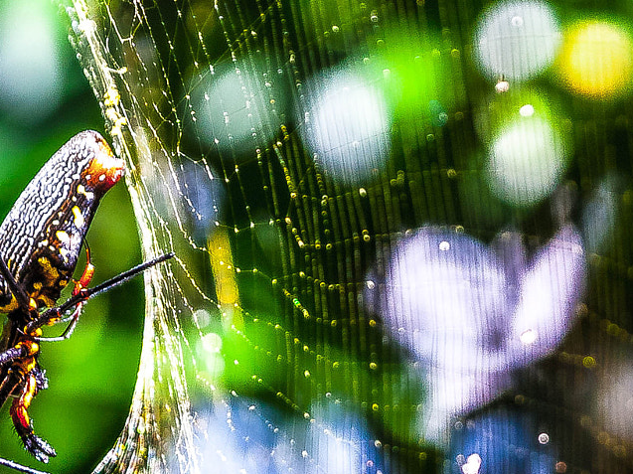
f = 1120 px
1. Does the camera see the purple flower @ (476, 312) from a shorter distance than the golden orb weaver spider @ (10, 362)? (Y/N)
N
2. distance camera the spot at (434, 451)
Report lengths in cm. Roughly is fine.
26 cm
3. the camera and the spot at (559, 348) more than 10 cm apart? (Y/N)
Y
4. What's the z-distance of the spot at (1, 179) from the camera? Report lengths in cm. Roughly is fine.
28 cm
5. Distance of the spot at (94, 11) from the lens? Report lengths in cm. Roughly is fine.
19 cm
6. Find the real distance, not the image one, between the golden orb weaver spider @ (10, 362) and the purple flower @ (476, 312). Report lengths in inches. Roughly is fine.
4 in
